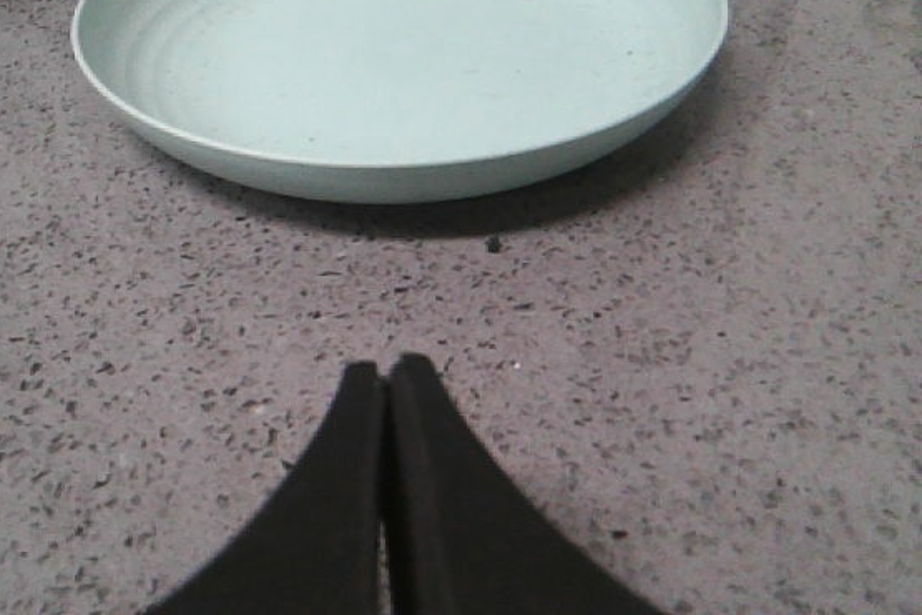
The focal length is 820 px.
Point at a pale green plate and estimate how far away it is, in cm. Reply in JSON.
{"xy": [396, 42], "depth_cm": 28.3}
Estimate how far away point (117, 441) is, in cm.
16.1
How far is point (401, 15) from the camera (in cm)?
30.0
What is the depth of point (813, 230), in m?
0.206
